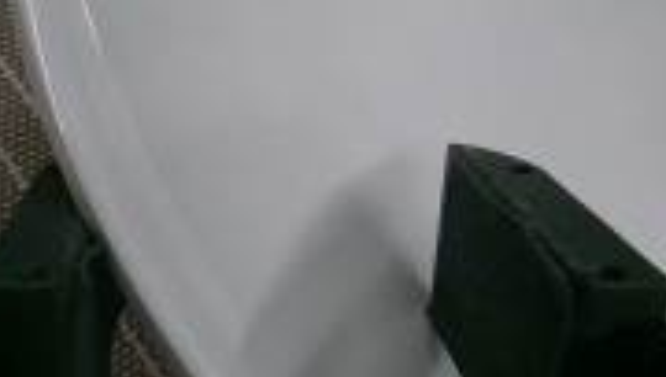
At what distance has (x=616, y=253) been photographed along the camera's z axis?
0.076 metres

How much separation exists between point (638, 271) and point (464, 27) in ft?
0.221

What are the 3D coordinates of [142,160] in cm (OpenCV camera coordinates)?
(-2.1, -0.3, 8.6)

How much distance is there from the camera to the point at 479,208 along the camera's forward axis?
3.47 inches

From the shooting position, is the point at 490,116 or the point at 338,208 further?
the point at 490,116

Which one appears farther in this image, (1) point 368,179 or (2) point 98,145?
(1) point 368,179

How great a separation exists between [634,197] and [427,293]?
6.3cm

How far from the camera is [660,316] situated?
73 millimetres

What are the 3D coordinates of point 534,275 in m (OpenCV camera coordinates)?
(0.018, 0.008, 0.078)

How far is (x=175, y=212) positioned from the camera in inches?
3.40

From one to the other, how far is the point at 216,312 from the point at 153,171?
0.055 ft

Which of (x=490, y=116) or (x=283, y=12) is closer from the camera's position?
(x=283, y=12)

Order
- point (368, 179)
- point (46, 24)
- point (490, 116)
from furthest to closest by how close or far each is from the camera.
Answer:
point (490, 116) → point (368, 179) → point (46, 24)

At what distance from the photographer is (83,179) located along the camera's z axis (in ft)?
0.257

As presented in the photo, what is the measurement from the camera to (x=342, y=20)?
0.111m

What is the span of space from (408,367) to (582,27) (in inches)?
3.62

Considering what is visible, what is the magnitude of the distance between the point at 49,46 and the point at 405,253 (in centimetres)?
4.9

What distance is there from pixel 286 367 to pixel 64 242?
27 mm

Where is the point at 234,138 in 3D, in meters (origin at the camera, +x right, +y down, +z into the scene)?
(-0.012, -0.006, 0.093)

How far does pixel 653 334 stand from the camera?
73 mm

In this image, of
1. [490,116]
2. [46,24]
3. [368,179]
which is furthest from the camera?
[490,116]

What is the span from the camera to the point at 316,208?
0.315ft

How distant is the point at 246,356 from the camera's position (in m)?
0.083
